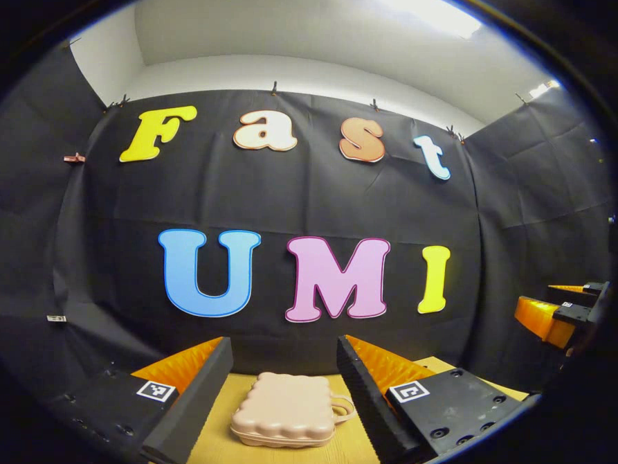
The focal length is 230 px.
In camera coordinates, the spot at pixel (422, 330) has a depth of 30 in.
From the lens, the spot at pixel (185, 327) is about 24 in away.
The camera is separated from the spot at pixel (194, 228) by 25 in.
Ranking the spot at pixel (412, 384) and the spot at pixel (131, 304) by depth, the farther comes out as the spot at pixel (131, 304).
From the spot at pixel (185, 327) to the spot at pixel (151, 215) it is 17 in.
